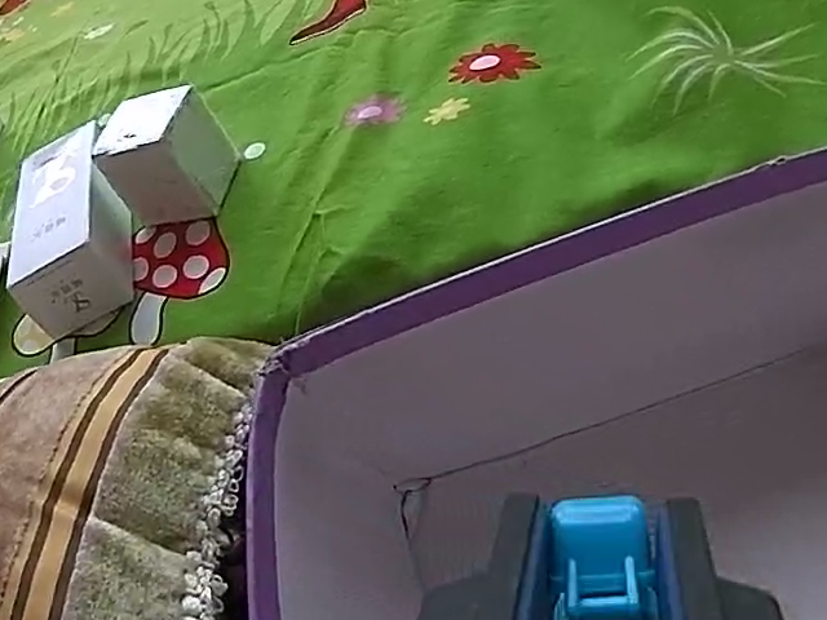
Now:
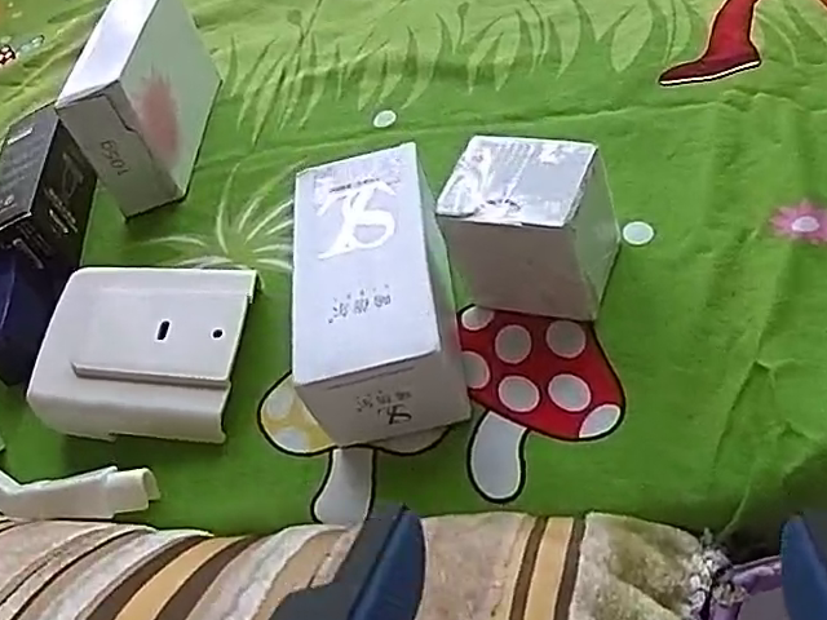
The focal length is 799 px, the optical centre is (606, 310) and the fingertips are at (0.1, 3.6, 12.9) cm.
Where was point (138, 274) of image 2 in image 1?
out of view
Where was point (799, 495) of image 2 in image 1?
[334, 297]
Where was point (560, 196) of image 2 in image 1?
[162, 120]
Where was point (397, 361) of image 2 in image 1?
[63, 254]
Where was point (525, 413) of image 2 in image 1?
[166, 288]
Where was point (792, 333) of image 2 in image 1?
[345, 189]
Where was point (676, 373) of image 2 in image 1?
[263, 236]
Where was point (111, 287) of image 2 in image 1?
out of view
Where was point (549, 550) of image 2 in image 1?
[147, 354]
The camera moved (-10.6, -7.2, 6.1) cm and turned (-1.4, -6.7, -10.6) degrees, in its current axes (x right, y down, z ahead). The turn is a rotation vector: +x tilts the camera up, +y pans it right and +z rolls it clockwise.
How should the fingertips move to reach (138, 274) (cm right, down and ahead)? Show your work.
In image 1: out of view, so can't triangulate
Depth ≈ 24.8 cm
Right of the camera ≈ -16.6 cm
Down from the camera ≈ -1.3 cm
From the fingertips = (right, down, depth) - fingertips = (-16.6, -1.3, 24.8) - (0.1, 3.6, 12.9) = (-16.7, -4.9, 11.9) cm
Between the fingers? no
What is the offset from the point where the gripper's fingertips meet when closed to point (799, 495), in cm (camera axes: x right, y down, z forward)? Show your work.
In image 1: (334, 297)
Lens distortion: small
Without the rotation = (334, 297) rotated by (1.4, 6.7, 10.6) degrees = (442, 238)
Shift in x = 442 - 799 = -357 px
Pixels from centre = 442 - 606 = -164 px
Depth = (focal length · move right - pixels from centre · move ahead) / shift = (799 · (-10.6) - (-164) · 6.1) / (-357) = (-8469.4 - (-1000.4)) / (-357) = -7469 / (-357) = 20.9 cm
Right of the camera ≈ 5.3 cm
Down from the camera ≈ 5.0 cm
From the fingertips = (right, down, depth) - fingertips = (5.3, 5.0, 20.9) - (0.1, 3.6, 12.9) = (5.2, 1.4, 8.0) cm
Between the fingers? no
